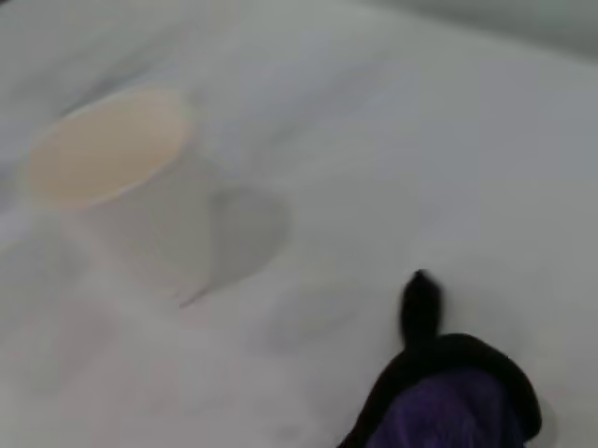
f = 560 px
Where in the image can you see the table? <448, 168>
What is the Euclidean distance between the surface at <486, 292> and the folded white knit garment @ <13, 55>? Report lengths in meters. folded white knit garment not visible
